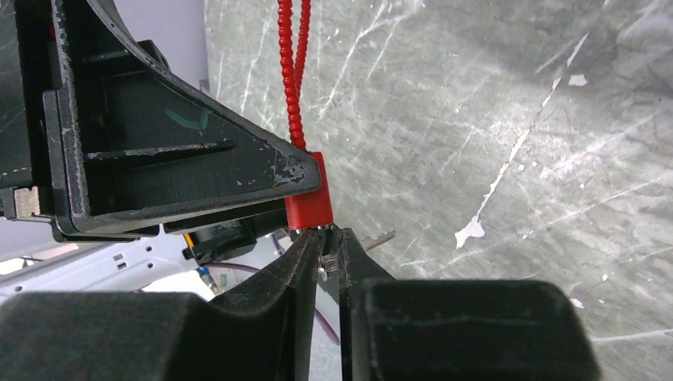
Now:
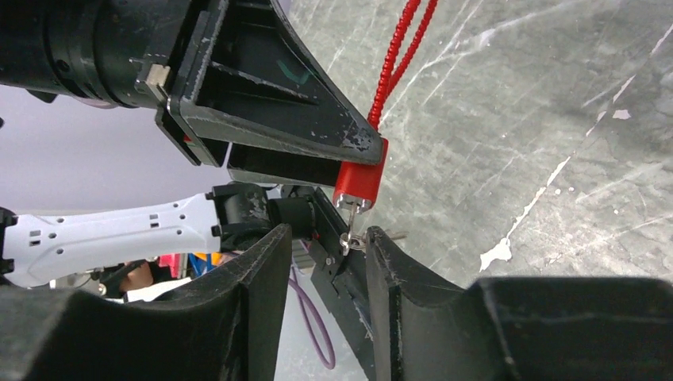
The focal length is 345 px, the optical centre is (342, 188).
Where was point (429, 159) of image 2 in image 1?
[386, 139]
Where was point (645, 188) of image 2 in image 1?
[609, 160]
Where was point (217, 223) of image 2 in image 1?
[187, 245]
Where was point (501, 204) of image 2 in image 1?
[466, 182]
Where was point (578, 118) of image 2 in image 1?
[533, 87]
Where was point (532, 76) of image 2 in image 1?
[477, 41]
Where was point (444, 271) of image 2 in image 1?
[423, 250]
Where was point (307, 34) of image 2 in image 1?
[228, 5]
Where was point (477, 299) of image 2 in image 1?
on the gripper
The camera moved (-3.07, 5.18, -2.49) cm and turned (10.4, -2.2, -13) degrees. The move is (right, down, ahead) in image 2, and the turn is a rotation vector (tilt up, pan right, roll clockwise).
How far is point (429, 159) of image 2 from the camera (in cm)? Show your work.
Match in image 1: (386, 139)
Lens distortion: small
Without the rotation = (386, 139) rotated by (-10.4, 2.2, 13) degrees = (402, 214)
Disparity in y = 214 - 159 = 55 px
Pixels from centre = 214 - 188 = 26 px
Depth = (focal length * move down - pixels from centre * move ahead) / disparity = (345 * 5.18 - 26 * (-2.49)) / 55 = (1787.1 - (-64.74)) / 55 = 1851.84 / 55 = 33.7 cm
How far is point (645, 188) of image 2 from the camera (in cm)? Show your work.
Match in image 1: (609, 160)
Lens distortion: small
Without the rotation = (609, 160) rotated by (-10.4, 2.2, 13) degrees = (628, 288)
Disparity in y = 288 - 188 = 100 px
Pixels from centre = 288 - 188 = 100 px
Depth = (focal length * move down - pixels from centre * move ahead) / disparity = (345 * 5.18 - 100 * (-2.49)) / 100 = (1787.1 - (-249)) / 100 = 2036.1 / 100 = 20.4 cm
